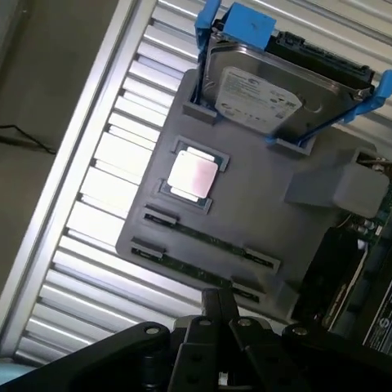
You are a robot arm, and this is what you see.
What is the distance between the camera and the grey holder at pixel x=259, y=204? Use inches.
Depth: 13 in.
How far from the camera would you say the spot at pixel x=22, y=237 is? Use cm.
That's 123 cm.
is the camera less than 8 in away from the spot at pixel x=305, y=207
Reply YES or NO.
NO
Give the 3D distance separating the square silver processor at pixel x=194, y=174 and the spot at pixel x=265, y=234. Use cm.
Estimated: 10 cm.
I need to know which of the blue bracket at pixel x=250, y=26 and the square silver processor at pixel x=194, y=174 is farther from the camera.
Farther: the square silver processor
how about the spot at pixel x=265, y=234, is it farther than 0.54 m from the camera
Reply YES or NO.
NO
